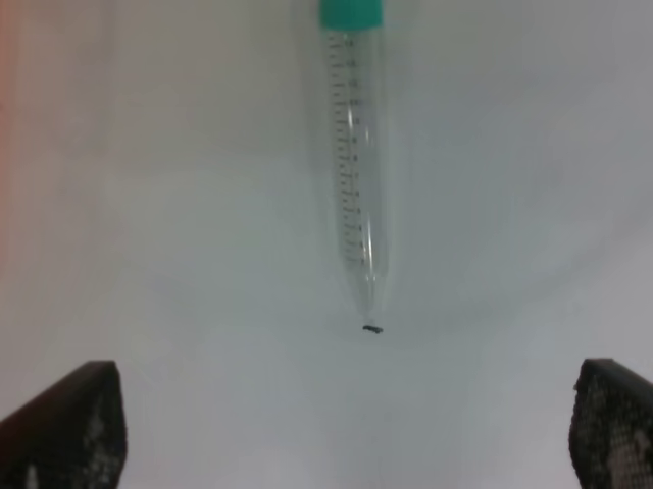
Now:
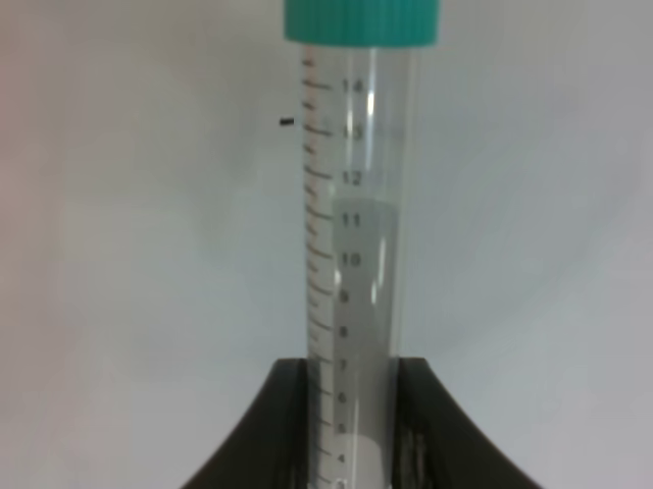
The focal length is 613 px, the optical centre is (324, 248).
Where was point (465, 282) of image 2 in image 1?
[528, 164]
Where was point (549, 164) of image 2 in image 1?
[622, 36]
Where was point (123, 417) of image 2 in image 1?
[182, 299]
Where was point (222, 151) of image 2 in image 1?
[281, 24]
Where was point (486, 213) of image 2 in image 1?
[553, 89]
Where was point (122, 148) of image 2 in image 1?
[180, 21]
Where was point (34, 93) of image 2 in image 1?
out of view
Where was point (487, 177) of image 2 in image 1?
[556, 50]
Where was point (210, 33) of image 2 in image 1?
out of view
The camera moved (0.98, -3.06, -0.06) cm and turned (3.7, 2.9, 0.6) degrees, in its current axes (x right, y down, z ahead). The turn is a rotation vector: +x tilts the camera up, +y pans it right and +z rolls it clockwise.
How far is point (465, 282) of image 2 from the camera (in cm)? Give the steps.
Same point in image 1: (528, 164)
Lens distortion: small
With the camera's turn undone = (528, 164) rotated by (-3.7, -2.9, -0.6) degrees = (492, 203)
Shift in y = 203 - 282 = -79 px
Pixels from centre = 203 - 248 = -45 px
Depth = (focal length · move down - pixels from centre · move ahead) / shift = (613 · (-3.06) - (-45) · (-0.06)) / (-79) = (-1875.78 - 2.7) / (-79) = -1878.48 / (-79) = 23.8 cm
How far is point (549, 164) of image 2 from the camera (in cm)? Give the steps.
Same point in image 1: (622, 36)
Lens distortion: small
With the camera's turn undone = (622, 36) rotated by (-3.7, -2.9, -0.6) degrees = (577, 81)
Shift in y = 81 - 164 = -83 px
Pixels from centre = 81 - 248 = -167 px
Depth = (focal length · move down - pixels from centre · move ahead) / shift = (613 · (-3.06) - (-167) · (-0.06)) / (-83) = (-1875.78 - 10.02) / (-83) = -1885.8 / (-83) = 22.7 cm
